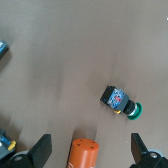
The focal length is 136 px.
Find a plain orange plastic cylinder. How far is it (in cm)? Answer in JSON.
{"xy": [82, 152], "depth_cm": 20.8}
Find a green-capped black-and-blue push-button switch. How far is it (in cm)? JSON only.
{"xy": [121, 102], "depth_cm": 24.5}
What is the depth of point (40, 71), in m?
0.20
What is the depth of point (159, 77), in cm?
32.4
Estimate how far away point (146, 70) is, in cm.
30.4
